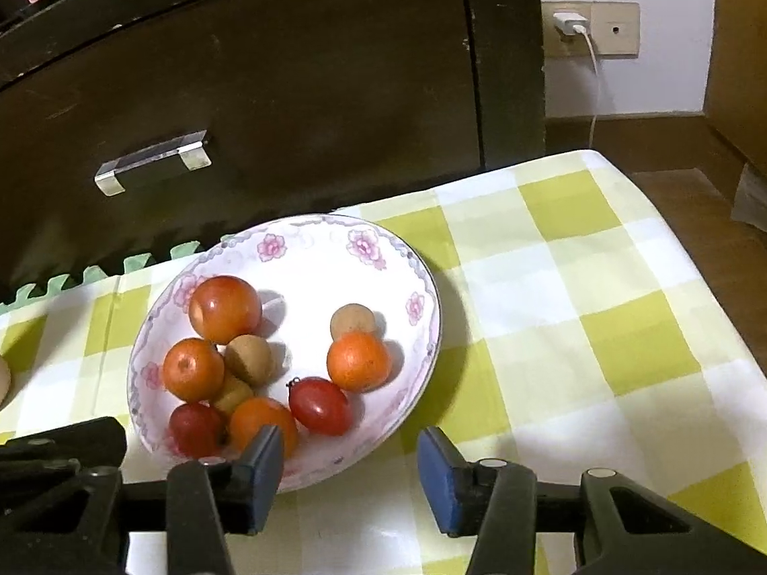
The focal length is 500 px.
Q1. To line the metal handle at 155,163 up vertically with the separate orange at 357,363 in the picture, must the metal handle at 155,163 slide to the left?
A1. no

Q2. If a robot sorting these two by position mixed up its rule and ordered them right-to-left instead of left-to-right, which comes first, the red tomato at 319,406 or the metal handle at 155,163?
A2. the red tomato

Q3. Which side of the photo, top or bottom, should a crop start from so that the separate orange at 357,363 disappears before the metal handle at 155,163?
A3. bottom

